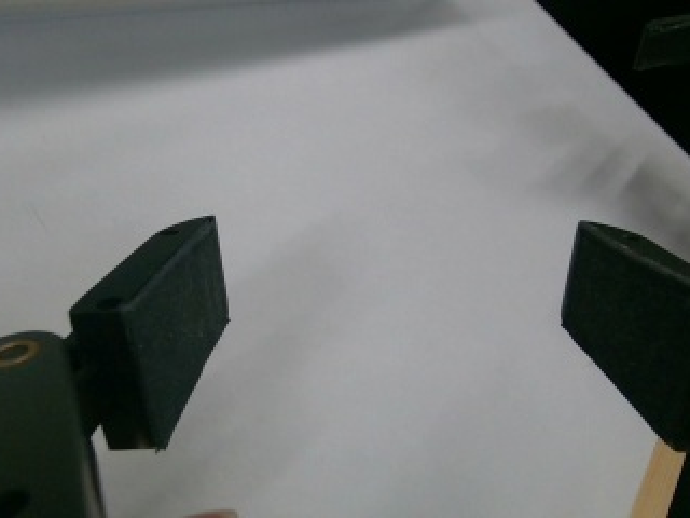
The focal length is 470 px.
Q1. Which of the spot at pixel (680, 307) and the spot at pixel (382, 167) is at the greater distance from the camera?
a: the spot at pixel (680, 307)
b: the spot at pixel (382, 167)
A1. b

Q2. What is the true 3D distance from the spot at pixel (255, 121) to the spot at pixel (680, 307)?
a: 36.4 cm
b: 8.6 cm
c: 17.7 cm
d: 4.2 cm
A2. c

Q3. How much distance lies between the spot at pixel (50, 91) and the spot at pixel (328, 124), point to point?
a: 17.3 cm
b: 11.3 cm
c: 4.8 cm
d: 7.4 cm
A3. b

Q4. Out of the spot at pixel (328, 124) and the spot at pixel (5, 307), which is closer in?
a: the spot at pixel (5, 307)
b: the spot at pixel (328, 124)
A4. a

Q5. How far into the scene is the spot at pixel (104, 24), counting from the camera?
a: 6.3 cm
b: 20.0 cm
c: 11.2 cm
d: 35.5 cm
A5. b

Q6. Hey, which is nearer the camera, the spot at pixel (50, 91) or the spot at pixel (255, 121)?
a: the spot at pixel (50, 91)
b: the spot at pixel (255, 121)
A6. a

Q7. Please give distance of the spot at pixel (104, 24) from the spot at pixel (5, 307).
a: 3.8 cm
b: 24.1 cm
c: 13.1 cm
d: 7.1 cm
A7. c

